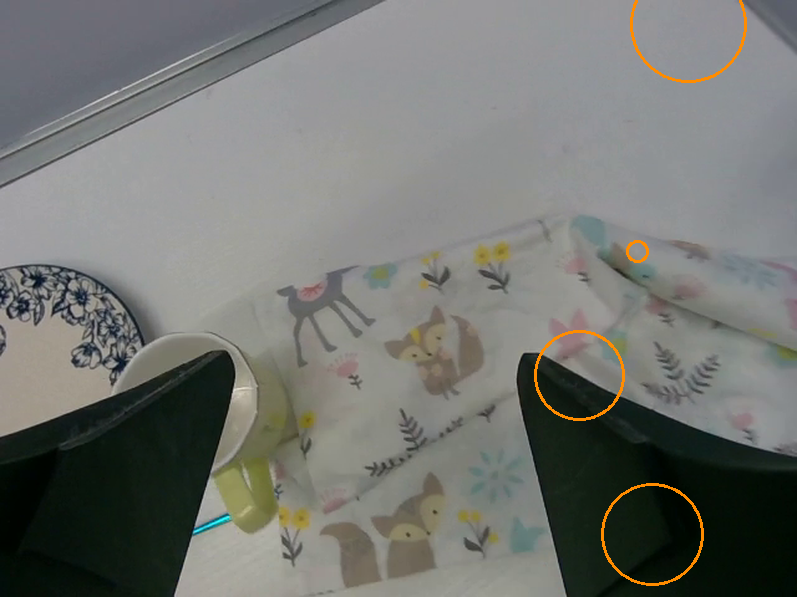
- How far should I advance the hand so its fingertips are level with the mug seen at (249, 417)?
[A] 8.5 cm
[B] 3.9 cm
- B
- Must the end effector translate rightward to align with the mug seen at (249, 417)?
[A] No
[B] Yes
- A
